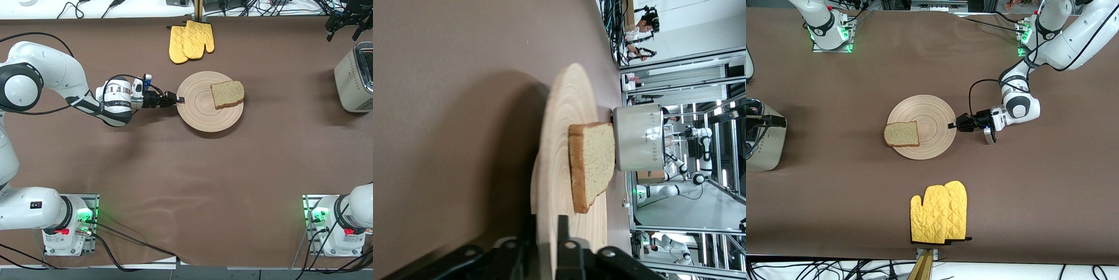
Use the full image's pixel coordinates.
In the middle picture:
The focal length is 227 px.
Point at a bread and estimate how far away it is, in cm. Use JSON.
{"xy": [593, 164], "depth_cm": 30.0}
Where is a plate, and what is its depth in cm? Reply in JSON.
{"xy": [559, 140], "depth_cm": 24.6}
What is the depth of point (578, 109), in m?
0.299
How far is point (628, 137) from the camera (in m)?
0.797
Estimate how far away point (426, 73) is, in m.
0.122
